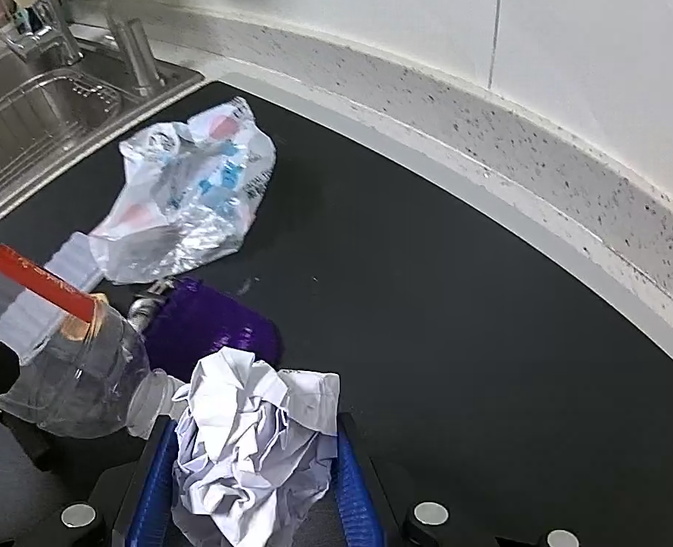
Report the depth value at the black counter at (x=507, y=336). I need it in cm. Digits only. 25.7
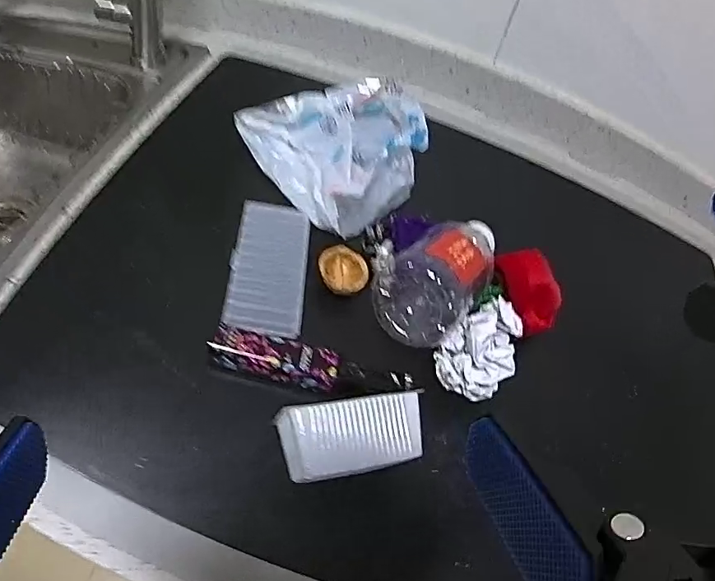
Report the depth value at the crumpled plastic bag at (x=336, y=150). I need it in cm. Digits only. 38.0
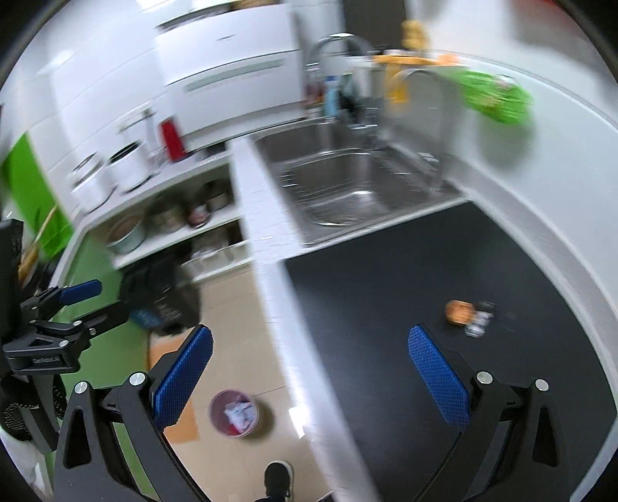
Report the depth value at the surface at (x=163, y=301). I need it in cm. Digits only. 102.3
